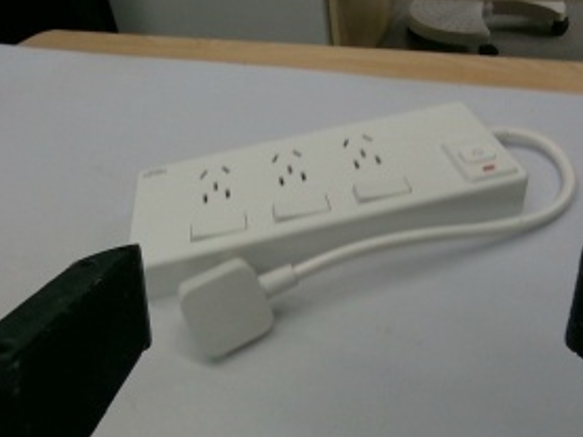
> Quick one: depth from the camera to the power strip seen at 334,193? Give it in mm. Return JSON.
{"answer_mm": 247}
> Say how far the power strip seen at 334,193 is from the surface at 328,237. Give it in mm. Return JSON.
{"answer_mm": 26}
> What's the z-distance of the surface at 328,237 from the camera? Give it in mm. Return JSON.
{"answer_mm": 235}
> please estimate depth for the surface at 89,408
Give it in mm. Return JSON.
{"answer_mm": 72}
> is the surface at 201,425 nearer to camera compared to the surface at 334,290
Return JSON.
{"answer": true}
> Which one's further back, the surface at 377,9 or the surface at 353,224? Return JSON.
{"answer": "surface at 377,9"}
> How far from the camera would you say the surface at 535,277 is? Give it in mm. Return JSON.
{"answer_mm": 215}
